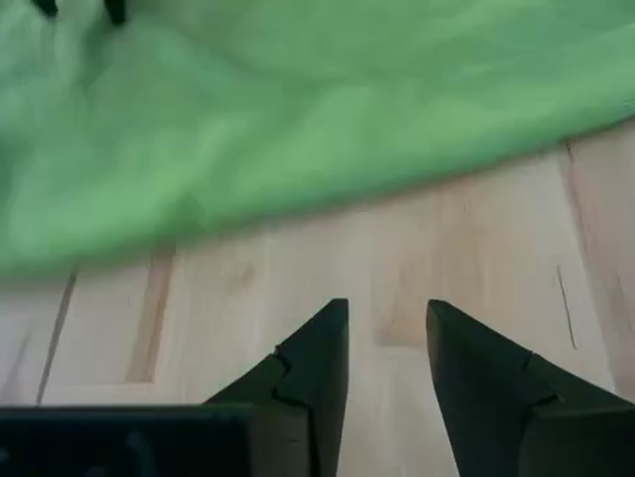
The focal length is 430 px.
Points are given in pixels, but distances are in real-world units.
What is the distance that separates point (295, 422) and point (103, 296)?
0.163 meters

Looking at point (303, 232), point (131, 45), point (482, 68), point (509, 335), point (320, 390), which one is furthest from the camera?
point (131, 45)

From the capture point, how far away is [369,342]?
16.6cm

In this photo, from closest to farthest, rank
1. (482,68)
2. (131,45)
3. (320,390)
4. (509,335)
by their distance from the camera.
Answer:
(320,390), (509,335), (482,68), (131,45)

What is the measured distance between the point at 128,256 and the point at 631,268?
215 mm

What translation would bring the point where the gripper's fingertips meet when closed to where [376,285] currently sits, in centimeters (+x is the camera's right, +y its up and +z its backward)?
(0.6, 0.1, -6.8)

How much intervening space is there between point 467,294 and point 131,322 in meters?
0.138

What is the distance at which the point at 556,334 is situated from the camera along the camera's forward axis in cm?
15.9

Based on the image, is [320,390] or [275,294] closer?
[320,390]

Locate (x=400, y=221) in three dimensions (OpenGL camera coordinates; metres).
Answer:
(0.037, 0.007, -0.187)

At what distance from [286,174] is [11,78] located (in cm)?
17.7

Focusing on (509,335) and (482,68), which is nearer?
(509,335)

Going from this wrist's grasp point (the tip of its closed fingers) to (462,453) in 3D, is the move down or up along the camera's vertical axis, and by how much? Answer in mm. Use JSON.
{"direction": "down", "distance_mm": 21}

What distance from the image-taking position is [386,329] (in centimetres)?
16.8

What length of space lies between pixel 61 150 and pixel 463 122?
0.201m

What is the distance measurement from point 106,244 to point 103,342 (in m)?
0.042

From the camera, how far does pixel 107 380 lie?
0.565 ft

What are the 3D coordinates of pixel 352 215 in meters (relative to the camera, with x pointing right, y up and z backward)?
(0.016, 0.010, -0.191)

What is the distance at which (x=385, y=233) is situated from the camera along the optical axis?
18.6cm

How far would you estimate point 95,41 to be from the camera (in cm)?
26.1

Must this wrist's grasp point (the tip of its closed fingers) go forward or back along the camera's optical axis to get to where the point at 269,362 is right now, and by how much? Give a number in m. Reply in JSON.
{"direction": "back", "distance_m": 0.036}

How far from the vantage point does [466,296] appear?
0.556ft

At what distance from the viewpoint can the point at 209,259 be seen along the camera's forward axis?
19.0 centimetres

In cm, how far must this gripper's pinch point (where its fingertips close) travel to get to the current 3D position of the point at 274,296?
8.0

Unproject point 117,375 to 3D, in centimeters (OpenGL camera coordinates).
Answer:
(-7.8, -5.4, -17.3)

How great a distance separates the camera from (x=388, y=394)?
15.7 centimetres

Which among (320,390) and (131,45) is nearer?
(320,390)
